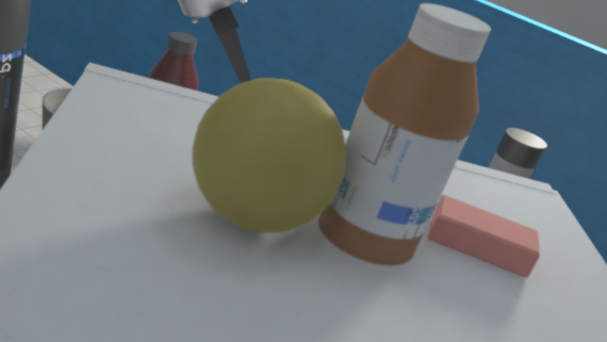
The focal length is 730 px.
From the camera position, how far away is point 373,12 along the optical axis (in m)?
1.063

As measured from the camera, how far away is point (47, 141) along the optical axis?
1.120ft

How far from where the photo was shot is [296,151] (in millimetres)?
288

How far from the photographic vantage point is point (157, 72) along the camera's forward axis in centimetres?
77.2

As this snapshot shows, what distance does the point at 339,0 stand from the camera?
1089mm

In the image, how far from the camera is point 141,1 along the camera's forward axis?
4.316 feet

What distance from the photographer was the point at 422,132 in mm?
304

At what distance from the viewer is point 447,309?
318mm

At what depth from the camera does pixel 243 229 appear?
1.066 feet
